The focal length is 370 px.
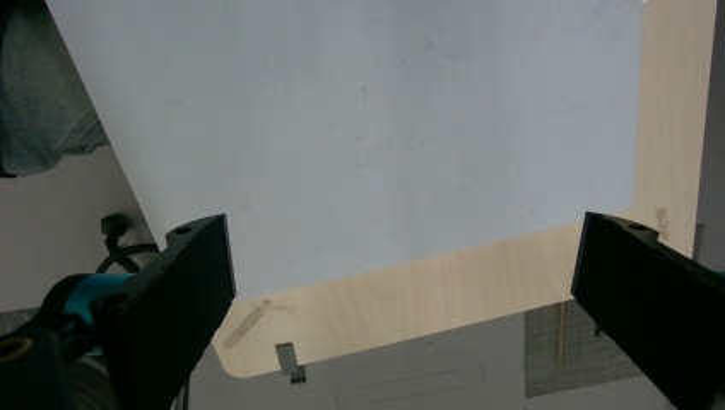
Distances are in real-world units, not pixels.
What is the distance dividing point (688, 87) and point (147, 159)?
56.8cm

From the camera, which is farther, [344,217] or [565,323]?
[565,323]

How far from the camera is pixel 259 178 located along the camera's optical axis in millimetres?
374

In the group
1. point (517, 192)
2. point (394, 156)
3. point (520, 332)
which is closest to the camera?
point (394, 156)

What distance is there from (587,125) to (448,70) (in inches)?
6.40

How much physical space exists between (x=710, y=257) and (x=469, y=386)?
91.6 cm

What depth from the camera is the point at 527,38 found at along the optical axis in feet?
1.158

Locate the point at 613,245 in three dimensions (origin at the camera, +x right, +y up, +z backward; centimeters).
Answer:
(5.9, -0.9, -8.6)

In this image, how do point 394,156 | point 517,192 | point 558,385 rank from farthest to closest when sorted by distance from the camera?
point 558,385 → point 517,192 → point 394,156

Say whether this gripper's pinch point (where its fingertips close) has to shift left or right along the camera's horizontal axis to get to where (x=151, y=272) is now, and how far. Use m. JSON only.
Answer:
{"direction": "left", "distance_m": 0.048}

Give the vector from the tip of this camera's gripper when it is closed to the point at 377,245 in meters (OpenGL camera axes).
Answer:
(0.008, -0.038, -0.298)

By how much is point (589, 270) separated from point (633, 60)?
385mm

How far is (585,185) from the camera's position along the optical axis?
41.0 cm

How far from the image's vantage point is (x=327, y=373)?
1253mm

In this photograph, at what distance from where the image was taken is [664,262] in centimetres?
7.3

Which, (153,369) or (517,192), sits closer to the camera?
(153,369)

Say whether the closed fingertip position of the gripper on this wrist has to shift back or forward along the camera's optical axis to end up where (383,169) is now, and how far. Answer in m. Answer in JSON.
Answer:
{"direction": "forward", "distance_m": 0.270}

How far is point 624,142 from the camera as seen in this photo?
1.304 ft

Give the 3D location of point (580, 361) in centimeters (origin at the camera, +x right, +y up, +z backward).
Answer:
(78.8, -56.6, -132.9)

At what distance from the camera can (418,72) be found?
354 millimetres

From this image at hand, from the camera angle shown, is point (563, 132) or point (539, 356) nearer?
point (563, 132)

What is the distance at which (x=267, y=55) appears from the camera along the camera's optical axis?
337 millimetres

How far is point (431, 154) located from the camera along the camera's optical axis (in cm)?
38.2

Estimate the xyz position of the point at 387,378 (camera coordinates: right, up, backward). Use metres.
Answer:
(0.088, -0.604, -1.285)

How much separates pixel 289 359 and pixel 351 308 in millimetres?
106

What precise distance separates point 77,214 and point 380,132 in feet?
3.368

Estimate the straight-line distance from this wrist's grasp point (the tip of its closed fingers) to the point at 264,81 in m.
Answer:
0.280
